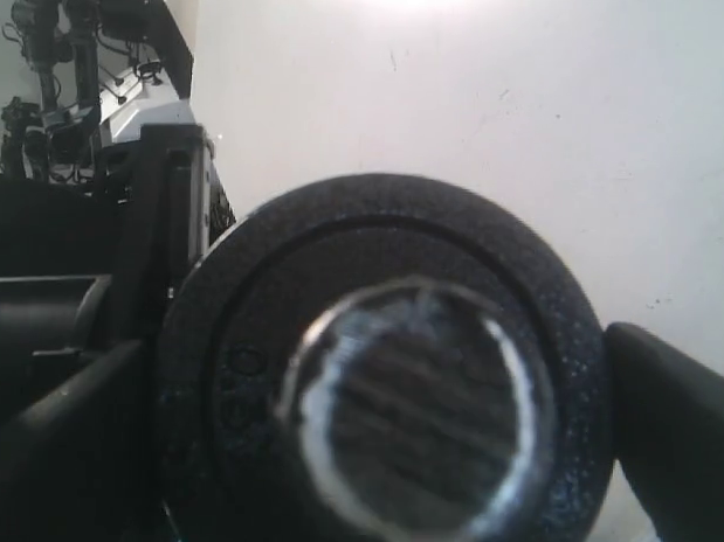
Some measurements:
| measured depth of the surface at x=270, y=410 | 91 mm. |
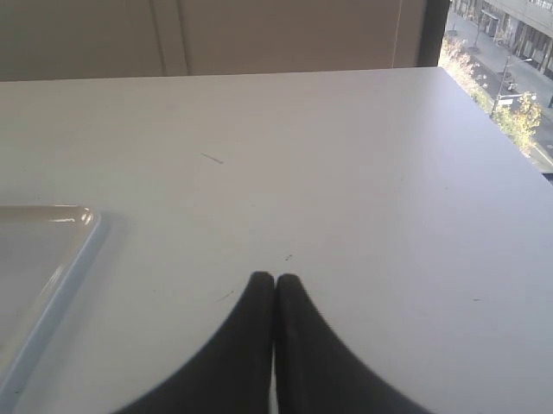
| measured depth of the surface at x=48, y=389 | 251 mm. |
